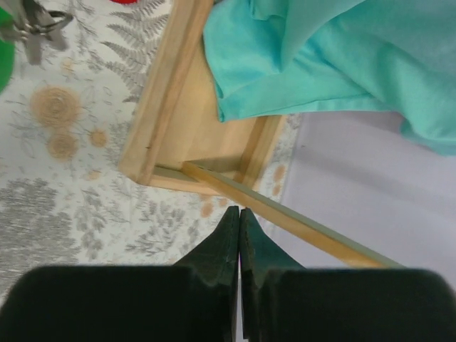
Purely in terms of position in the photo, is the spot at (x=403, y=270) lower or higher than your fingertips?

Lower

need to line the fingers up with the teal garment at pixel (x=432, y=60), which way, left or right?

Right

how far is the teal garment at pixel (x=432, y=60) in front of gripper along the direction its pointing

About 0.238 meters

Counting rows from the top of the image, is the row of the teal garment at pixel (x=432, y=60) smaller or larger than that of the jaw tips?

Smaller

